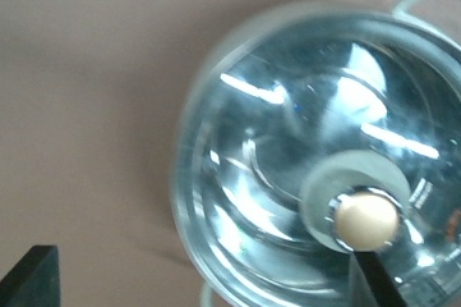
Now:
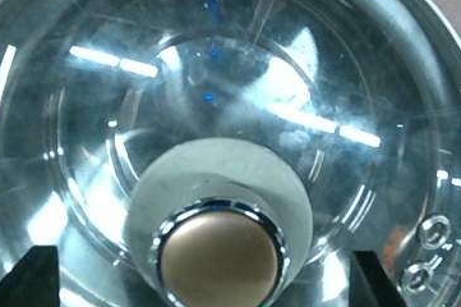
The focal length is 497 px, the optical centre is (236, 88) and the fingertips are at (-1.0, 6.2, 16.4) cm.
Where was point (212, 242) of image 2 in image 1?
[363, 209]
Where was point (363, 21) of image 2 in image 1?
[435, 74]
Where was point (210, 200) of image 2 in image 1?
[362, 187]
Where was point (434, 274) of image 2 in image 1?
out of view
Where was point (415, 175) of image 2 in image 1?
out of view
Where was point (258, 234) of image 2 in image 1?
[388, 206]
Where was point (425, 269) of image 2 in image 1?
out of view
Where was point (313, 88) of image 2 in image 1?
[391, 113]
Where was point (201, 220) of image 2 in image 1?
[358, 198]
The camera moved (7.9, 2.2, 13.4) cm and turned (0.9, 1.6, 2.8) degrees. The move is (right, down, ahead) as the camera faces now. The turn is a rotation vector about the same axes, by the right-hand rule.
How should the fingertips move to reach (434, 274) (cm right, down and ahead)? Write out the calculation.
Match in image 1: out of view, so can't triangulate
Depth by eye ≈ 22.2 cm
Right of the camera ≈ 9.0 cm
Down from the camera ≈ 8.4 cm
Offset = (right, down, depth) - fingertips = (9.0, 8.4, 22.2) - (-1.0, 6.2, 16.4) = (10.0, 2.2, 5.8) cm
Is that point where the fingertips would close? no
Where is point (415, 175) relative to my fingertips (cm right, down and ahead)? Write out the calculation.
Match in image 1: out of view, so can't triangulate
Depth by eye ≈ 23.6 cm
Right of the camera = (x - centre x) × depth / focal length = (415 - 236) × 23.6 / 497 = 8.5 cm
Down from the camera = (y - centre y) × depth / focal length = (175 - 88) × 23.6 / 497 = 4.1 cm
Offset = (right, down, depth) - fingertips = (8.5, 4.1, 23.6) - (-1.0, 6.2, 16.4) = (9.5, -2.1, 7.2) cm
Is that point where the fingertips would close? no
